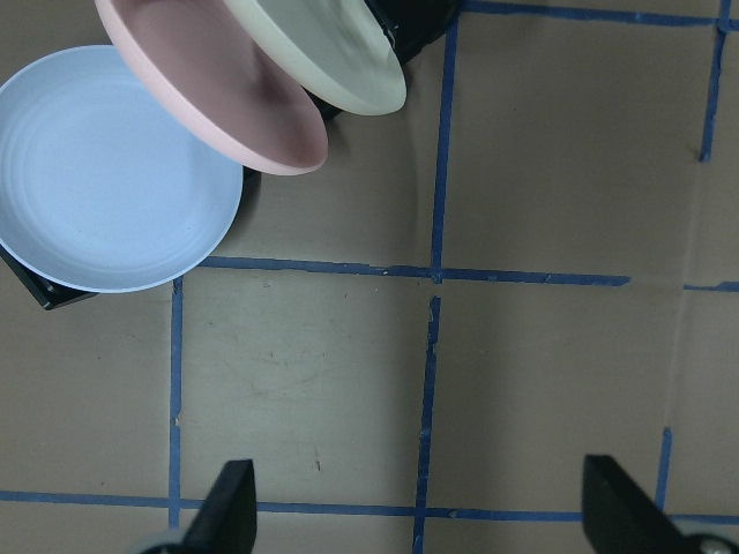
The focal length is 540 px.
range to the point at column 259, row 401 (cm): 51.8
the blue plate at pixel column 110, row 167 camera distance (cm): 46.9
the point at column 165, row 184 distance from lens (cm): 47.5
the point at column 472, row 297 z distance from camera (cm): 51.1
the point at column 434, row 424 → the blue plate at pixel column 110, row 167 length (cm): 38.1
